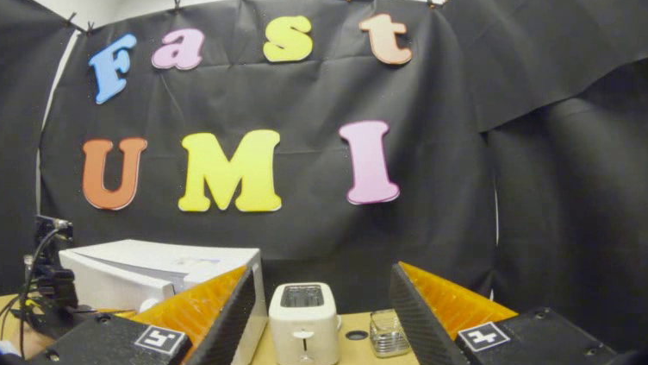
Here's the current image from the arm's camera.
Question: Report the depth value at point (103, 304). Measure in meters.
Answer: 0.367

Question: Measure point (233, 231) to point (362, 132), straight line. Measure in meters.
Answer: 0.565

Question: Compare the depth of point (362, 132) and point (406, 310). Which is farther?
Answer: point (362, 132)

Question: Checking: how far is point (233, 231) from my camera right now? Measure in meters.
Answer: 0.860

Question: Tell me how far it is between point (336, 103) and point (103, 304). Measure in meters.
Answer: 0.940

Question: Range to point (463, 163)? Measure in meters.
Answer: 0.885

